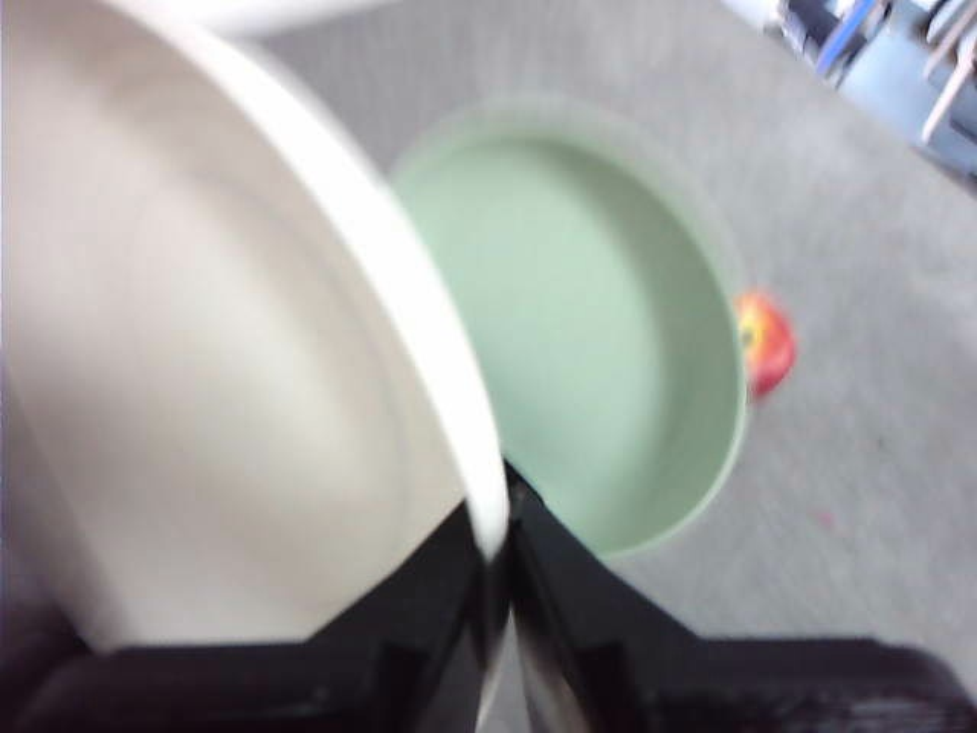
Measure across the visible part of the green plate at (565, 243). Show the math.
Actual span ≈ 18.0 cm
Opposite edges: (513, 115), (681, 522)
Span in pixels = sqrt((681 - 513)^2 + (522 - 115)^2) = 440 px
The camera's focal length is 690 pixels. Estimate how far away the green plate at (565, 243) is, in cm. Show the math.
Depth = focal length * actual span / span in pixels = 690 * 18.0 / 440 = 28.2 cm
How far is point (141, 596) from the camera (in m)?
0.200
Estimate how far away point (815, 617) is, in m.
0.397
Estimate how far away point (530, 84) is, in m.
0.585
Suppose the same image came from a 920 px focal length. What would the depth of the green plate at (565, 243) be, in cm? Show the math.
Depth = focal length * actual span / span in pixels = 920 * 18.0 / 440 = 37.6 cm
